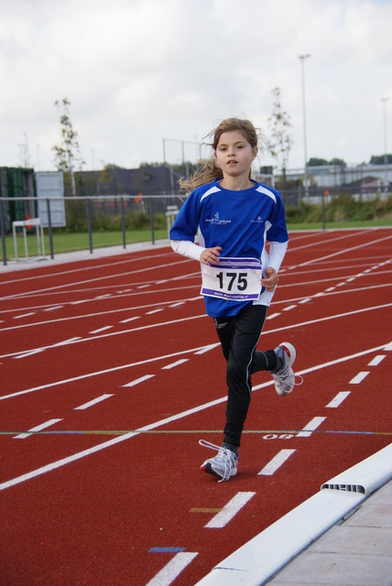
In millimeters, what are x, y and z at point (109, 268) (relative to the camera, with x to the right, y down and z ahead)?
(-2083, -584, 21281)

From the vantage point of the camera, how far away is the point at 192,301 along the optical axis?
45.6 feet

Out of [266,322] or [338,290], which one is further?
[338,290]

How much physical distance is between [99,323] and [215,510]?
7534 mm

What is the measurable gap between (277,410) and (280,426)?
0.46 meters

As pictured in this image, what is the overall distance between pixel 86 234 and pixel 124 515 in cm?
3553

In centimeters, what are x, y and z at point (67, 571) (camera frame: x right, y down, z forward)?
(-54, 116, 368)

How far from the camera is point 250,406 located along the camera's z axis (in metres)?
6.61

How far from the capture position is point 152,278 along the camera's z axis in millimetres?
18375

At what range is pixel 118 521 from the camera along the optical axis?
4.29 metres

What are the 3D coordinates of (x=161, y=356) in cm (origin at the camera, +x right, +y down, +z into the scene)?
(-35, 65, 896)

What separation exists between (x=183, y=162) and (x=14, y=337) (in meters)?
38.6

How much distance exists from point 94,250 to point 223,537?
24052 mm

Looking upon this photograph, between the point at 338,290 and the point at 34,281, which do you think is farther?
the point at 34,281

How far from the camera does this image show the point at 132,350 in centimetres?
943

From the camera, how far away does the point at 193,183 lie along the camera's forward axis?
17.7 feet

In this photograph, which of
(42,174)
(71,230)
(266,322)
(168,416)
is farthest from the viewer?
(71,230)

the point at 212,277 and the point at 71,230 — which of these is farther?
the point at 71,230

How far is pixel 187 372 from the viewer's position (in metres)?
8.05

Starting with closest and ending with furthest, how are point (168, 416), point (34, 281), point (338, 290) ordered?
point (168, 416)
point (338, 290)
point (34, 281)

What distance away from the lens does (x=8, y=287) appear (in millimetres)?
17578

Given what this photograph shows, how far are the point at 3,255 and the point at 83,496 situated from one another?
18.5 m

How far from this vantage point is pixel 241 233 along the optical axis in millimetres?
5039
